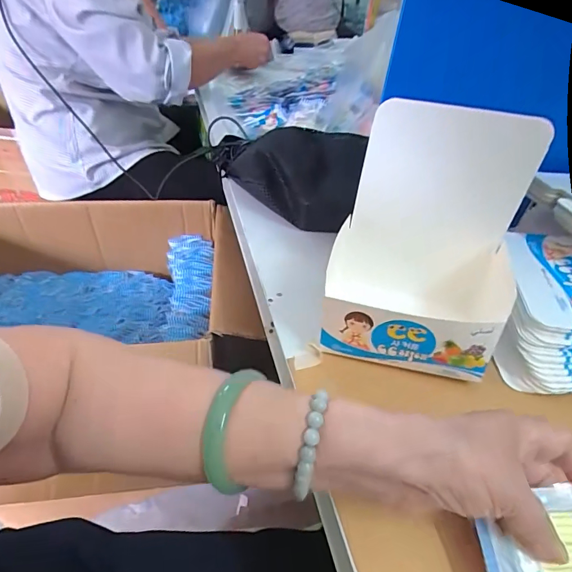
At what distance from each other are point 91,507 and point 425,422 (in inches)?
15.90

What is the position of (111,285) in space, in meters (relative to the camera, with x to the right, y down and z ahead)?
(-0.352, -0.002, 0.811)

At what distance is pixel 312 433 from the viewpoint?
0.23 m

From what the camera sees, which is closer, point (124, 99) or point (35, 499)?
point (35, 499)

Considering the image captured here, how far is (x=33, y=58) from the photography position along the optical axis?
2.533 feet

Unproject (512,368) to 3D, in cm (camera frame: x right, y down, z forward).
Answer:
(19.8, 7.2, 35.1)

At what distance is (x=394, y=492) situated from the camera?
227mm

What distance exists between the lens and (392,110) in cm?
31.4

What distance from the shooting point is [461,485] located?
214 millimetres

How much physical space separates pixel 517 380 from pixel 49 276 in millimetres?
832

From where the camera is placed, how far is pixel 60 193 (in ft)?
2.96

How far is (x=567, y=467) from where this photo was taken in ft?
0.85

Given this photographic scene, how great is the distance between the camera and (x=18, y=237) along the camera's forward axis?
0.77 metres

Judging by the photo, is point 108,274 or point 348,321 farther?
point 108,274

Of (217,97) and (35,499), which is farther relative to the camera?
(217,97)

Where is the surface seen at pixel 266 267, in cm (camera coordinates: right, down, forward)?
(-2.3, -2.1, 45.3)

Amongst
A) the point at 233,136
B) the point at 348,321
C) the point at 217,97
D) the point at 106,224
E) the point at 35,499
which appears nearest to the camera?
the point at 348,321

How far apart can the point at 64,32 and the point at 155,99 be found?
0.598 feet

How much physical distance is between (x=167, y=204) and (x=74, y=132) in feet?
0.92

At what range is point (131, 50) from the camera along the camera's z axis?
70.2 cm

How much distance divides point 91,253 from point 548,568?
0.82 meters

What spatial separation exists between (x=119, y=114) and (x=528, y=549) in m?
0.98

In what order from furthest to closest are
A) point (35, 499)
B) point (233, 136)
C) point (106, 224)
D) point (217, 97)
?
point (217, 97) → point (106, 224) → point (233, 136) → point (35, 499)
